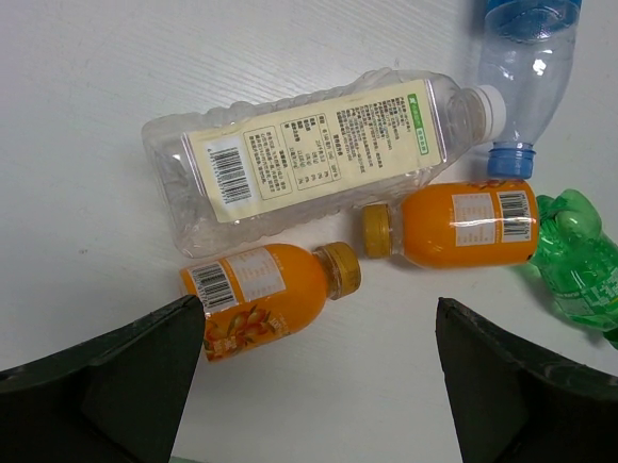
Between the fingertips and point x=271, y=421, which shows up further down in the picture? Point x=271, y=421.
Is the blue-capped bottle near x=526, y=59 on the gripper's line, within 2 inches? No.
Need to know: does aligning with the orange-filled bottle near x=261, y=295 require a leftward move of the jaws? Yes.
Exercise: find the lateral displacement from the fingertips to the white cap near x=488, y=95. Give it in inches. 4.3 inches to the right.
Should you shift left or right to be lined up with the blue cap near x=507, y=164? Right.
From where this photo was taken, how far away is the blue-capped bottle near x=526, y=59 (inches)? 11.5 inches.
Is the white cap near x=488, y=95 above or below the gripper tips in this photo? Above.
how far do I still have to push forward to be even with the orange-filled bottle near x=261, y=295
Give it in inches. 2.4 inches.
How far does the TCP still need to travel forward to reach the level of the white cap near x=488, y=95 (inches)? 7.1 inches.
